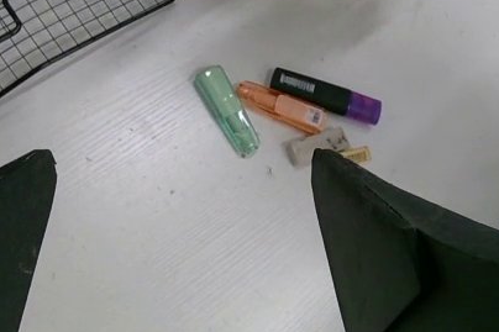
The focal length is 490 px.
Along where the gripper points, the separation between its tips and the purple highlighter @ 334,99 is 200 millimeters.
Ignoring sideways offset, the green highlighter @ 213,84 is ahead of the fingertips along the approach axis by 202 millimeters.
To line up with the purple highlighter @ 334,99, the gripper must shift right.
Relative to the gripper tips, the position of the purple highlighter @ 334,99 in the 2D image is higher.
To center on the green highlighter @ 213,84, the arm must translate right.
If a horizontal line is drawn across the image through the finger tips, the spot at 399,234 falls below it.
